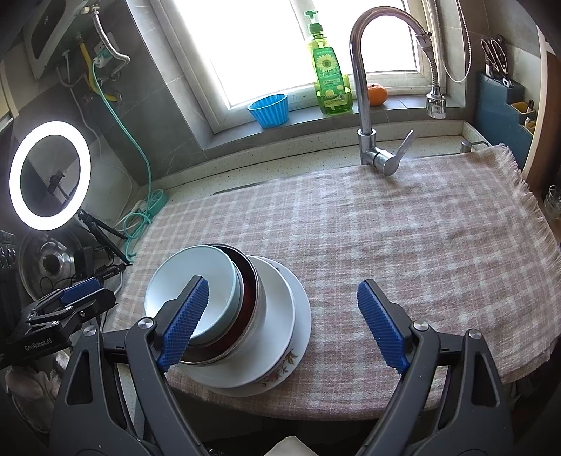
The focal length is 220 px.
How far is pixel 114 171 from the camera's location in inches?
23.82

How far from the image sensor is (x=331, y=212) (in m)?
0.361

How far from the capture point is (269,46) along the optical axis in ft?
1.551

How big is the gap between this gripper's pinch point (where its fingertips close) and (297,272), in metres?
0.182

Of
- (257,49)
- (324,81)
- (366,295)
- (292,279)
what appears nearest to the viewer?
(366,295)

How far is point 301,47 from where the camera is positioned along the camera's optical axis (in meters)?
0.468

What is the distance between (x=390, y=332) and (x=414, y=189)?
0.342 metres

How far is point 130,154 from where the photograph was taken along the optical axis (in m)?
0.612

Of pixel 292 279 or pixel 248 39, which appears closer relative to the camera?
pixel 292 279

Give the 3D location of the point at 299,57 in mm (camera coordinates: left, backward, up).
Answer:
(-51, -493, 478)

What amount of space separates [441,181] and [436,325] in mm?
266

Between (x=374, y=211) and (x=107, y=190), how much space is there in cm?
80.7

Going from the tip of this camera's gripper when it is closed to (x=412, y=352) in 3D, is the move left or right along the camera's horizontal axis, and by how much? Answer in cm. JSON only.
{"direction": "right", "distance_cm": 4.9}

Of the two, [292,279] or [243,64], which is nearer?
[292,279]

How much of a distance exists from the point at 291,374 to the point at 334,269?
156 mm

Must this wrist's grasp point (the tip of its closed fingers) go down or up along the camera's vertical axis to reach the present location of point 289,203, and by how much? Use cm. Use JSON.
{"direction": "up", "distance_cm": 7.1}

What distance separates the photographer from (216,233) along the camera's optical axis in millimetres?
414

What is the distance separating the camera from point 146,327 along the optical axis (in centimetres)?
6.9

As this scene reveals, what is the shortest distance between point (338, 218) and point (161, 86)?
1.840ft

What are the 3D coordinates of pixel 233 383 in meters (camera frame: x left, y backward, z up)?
(0.050, -0.176, -0.169)

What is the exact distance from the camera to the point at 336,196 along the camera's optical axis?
0.381m

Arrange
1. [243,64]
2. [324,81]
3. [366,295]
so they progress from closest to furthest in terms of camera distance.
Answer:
[366,295] < [324,81] < [243,64]

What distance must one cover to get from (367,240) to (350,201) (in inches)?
3.42

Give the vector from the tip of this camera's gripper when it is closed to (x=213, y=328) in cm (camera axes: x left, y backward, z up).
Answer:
(5.8, -3.0, -5.3)

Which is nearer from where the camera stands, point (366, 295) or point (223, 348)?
point (366, 295)

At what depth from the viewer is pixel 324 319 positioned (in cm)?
25.2

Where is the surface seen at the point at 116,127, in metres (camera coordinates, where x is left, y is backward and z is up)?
(0.559, -0.519, 0.321)
